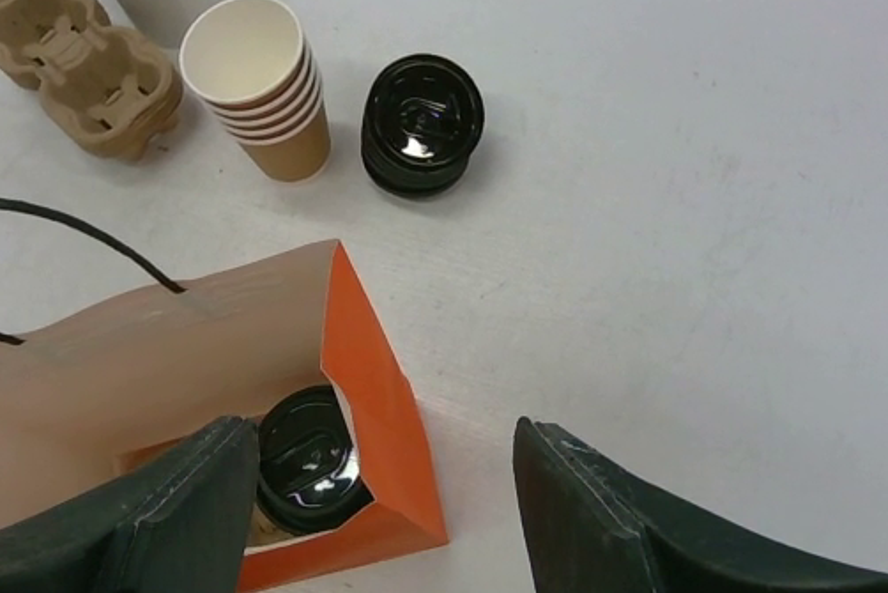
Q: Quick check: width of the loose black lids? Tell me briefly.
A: roughly 8.7 centimetres
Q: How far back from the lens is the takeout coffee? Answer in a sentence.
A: The camera is 38.7 centimetres from the takeout coffee.
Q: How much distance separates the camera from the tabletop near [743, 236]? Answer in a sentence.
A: I'd say 52.1 centimetres.
